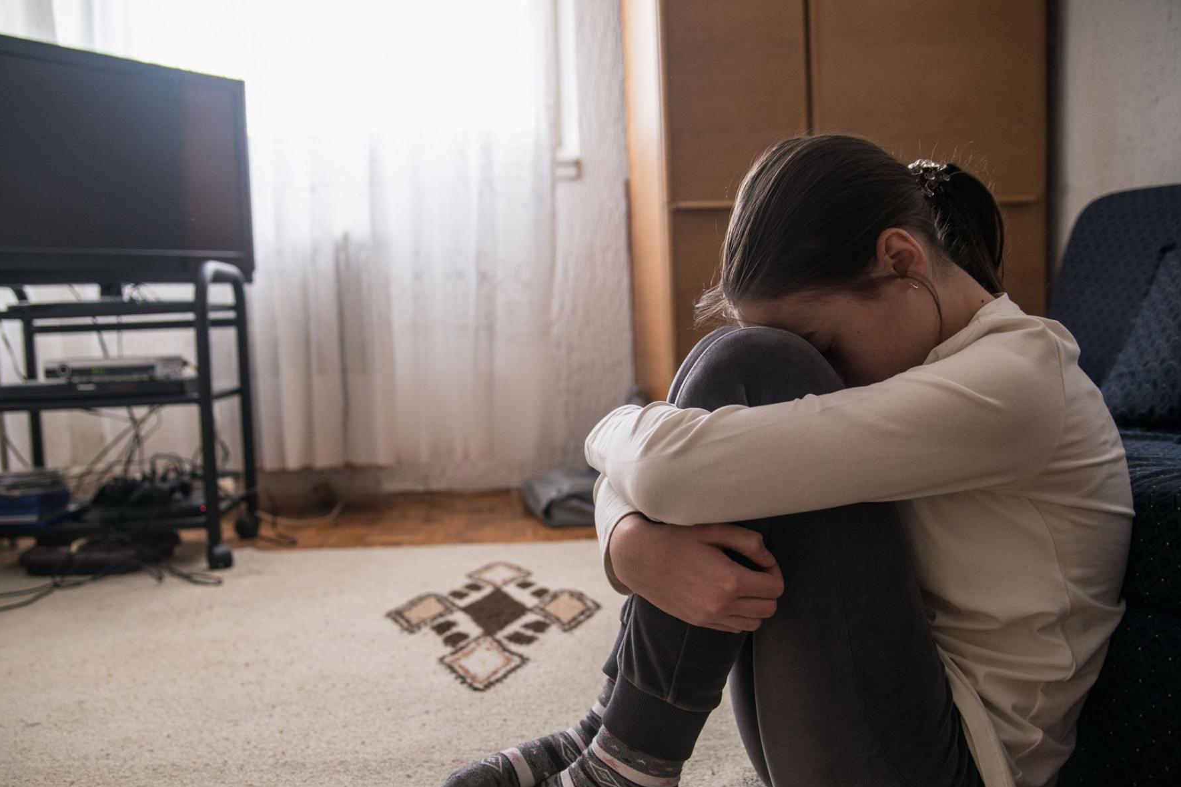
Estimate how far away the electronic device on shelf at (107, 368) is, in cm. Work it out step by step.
Edge pixels: (43, 372), (188, 366)
True span ≈ 33.8 cm
Span in the image = √((188 − 43)² + (372 − 366)²) = 145 px
Focal length ≈ 880 px
Depth = focal length × true span ÷ span in the image = 880 × 33.8 ÷ 145 = 205.1 cm
